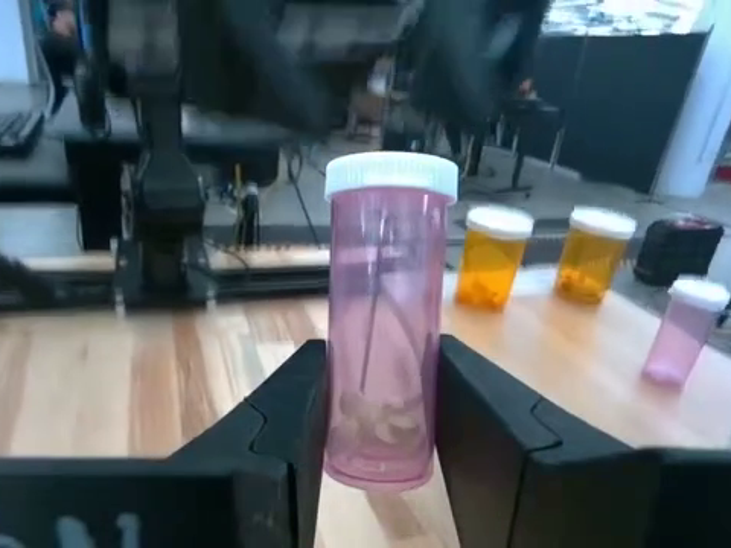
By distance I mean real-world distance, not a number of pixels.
Q1. Length of the straight line joining pixel (227, 92) and pixel (192, 344)? A rough figure will do. Don't use digits.
A1. forty-one centimetres

Q2. Length of the straight line joining pixel (672, 84) and pixel (518, 360)? A rough figure will do. Don't use digits.
A2. five hundred forty-eight centimetres

Q3. Length of the straight line joining pixel (530, 165) and pixel (466, 38)? A rough figure will do. Don't use digits.
A3. five hundred seventy-eight centimetres

Q4. Pixel (672, 84) farther than pixel (518, 360) by? A rough figure will do. Don't use digits.
A4. four hundred forty-one centimetres

Q5. depth from camera for pixel (192, 344)
A rough figure will do. Don't use digits.
A5. fifty-three centimetres

